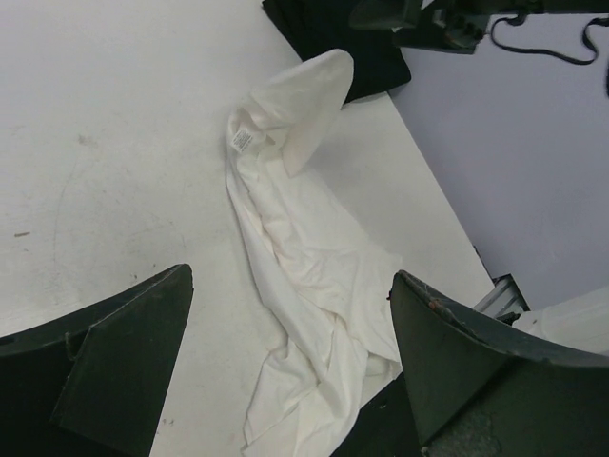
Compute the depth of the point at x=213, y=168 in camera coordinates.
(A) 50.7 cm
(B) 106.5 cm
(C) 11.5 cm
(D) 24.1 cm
(A) 50.7 cm

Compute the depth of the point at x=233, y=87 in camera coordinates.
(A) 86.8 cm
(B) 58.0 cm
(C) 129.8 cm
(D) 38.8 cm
(B) 58.0 cm

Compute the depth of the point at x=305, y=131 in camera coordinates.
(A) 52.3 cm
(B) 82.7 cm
(A) 52.3 cm

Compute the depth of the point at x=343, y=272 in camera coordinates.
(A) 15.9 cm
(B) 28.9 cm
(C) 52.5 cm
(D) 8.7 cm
(C) 52.5 cm

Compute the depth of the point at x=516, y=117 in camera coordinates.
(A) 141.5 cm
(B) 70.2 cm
(B) 70.2 cm

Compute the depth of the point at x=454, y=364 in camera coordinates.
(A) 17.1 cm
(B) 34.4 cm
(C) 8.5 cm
(C) 8.5 cm

